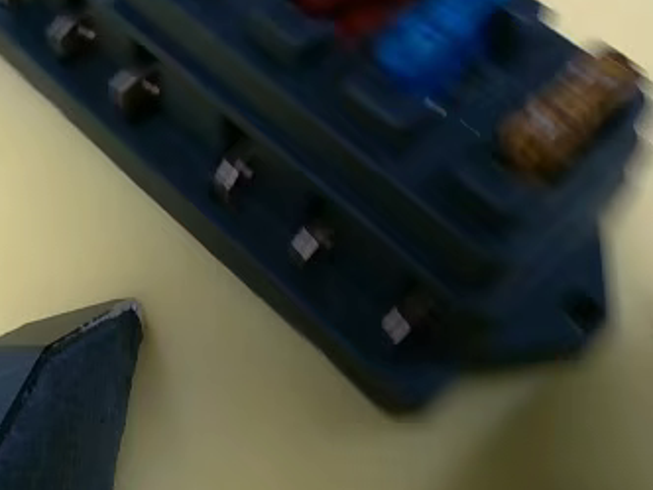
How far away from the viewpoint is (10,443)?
0.064m

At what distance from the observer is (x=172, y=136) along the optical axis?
0.113 meters

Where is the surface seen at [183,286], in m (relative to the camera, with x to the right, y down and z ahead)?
(-0.020, 0.006, 0.109)

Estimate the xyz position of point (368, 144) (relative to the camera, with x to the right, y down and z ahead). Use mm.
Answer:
(5, -12, 91)

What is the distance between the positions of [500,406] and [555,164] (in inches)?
1.32

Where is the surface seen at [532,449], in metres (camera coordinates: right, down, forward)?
(0.026, 0.026, 0.099)

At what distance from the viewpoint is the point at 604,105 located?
3.65 inches

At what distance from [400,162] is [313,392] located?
0.033 meters

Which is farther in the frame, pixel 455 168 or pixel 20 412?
pixel 455 168

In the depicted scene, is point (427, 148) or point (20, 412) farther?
point (427, 148)

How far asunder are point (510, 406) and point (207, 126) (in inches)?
2.19

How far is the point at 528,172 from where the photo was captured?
3.49 inches

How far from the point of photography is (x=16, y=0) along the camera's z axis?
0.402 ft

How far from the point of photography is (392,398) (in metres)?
0.097

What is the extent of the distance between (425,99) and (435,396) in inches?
1.49

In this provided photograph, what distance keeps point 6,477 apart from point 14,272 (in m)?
0.049

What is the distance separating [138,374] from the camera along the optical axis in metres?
0.100

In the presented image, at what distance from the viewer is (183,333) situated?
105 millimetres

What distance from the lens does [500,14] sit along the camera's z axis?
98 mm

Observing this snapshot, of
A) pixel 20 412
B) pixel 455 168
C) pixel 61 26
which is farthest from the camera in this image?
pixel 61 26

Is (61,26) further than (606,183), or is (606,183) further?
(61,26)

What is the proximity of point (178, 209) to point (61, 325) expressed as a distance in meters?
0.032

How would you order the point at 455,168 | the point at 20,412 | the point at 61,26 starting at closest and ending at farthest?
the point at 20,412
the point at 455,168
the point at 61,26
